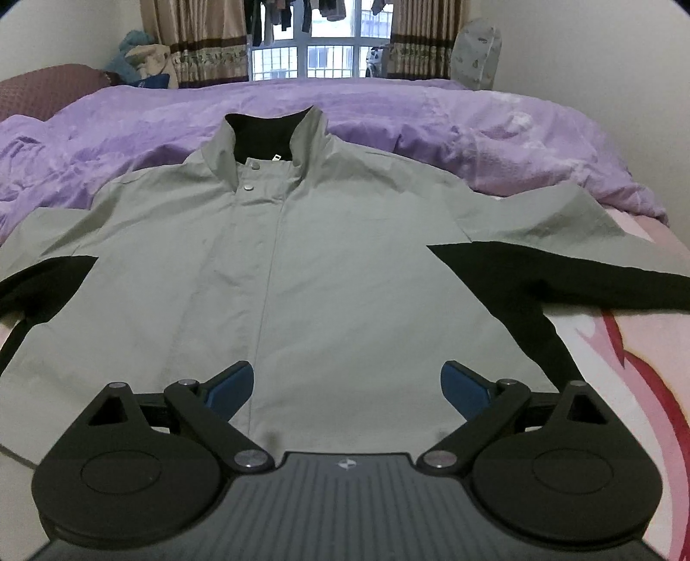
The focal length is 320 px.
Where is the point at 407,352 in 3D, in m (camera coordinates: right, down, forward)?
(0.041, 0.042, 0.208)

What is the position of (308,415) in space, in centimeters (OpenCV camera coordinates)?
(-2.0, 6.7, 15.9)

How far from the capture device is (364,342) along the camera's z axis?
0.21 metres

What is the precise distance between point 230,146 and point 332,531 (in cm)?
41.8

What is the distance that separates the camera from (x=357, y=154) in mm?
375

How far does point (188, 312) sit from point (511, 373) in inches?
9.34

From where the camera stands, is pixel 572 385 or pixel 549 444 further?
pixel 572 385

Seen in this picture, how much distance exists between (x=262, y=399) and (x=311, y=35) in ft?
12.36

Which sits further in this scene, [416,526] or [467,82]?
[467,82]

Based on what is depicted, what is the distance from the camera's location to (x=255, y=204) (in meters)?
0.34

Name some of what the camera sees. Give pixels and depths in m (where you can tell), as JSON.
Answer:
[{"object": "pink sheet", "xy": [637, 359]}, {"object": "grey-green jacket", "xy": [337, 267], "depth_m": 0.267}, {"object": "window", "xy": [318, 56]}, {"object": "rumpled purple duvet", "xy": [474, 125]}]

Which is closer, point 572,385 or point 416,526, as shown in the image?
point 416,526

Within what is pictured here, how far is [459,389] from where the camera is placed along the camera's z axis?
11.0 centimetres

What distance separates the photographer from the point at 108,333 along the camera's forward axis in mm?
181

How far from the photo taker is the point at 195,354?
0.18 metres

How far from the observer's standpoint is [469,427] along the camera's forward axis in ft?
0.21

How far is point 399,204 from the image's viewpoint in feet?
1.15

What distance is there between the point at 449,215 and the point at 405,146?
13.6cm
